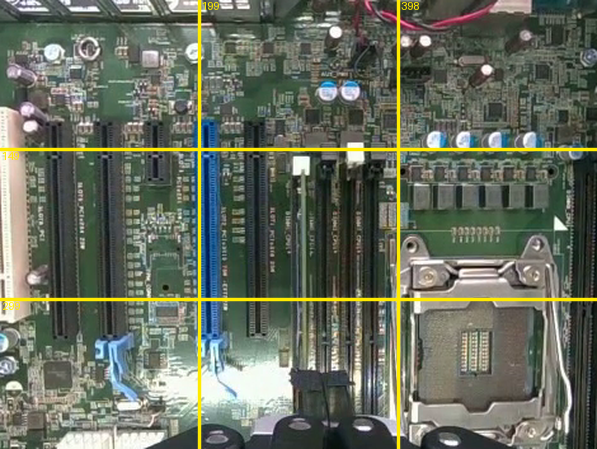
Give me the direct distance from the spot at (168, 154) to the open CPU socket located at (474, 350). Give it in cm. Somewhere around 15.7 cm.
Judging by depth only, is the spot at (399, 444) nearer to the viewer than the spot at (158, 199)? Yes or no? Yes.
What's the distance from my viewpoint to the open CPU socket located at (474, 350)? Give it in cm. Approximately 21.9 cm.
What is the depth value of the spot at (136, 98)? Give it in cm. About 21.1 cm.
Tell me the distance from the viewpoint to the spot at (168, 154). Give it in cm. About 20.9 cm from the camera.
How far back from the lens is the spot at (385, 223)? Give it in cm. The depth is 21.7 cm.
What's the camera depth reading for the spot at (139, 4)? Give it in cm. It's about 19.5 cm away.
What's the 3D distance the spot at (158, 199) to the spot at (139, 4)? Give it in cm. roughly 7.7 cm
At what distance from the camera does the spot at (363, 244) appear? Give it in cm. 21.5 cm from the camera.
